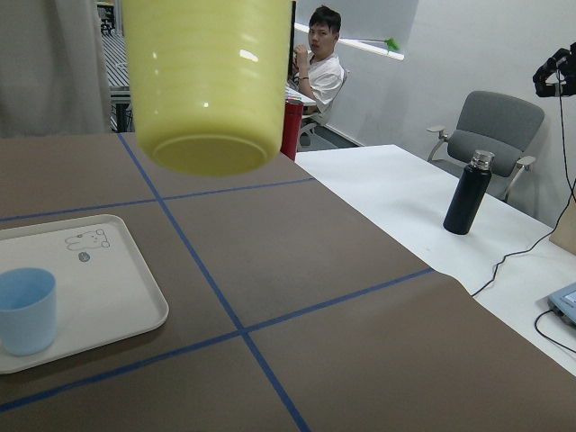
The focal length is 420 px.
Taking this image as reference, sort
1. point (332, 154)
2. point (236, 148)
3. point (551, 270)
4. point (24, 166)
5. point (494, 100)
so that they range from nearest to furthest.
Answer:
point (236, 148) → point (24, 166) → point (551, 270) → point (332, 154) → point (494, 100)

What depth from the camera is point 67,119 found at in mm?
1609

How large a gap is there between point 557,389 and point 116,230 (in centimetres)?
73.6

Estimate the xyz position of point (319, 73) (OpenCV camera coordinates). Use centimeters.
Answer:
(17.7, -83.6, 246.0)

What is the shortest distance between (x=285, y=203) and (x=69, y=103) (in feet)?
3.706

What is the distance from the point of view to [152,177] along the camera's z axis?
3.121 feet

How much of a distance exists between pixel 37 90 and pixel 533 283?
1690 mm

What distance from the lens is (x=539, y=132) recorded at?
2.343 m

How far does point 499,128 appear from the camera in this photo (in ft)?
7.900

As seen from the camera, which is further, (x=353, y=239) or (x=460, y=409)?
(x=353, y=239)

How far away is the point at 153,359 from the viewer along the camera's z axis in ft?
1.716

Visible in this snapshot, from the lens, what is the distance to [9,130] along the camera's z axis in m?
1.518

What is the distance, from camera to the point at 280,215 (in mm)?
884

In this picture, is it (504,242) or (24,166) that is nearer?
(24,166)

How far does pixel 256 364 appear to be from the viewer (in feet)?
1.763

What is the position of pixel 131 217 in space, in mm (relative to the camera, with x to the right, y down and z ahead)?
(-301, 5, 798)

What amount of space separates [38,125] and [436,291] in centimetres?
153.5

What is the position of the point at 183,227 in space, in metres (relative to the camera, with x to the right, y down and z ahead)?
(-0.201, 0.024, 0.791)

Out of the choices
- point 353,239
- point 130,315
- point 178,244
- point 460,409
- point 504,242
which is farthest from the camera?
point 504,242

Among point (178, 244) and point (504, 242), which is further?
point (504, 242)

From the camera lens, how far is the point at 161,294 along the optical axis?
614mm

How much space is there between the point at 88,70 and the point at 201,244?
1.130 m

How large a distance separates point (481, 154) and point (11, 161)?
1109 millimetres
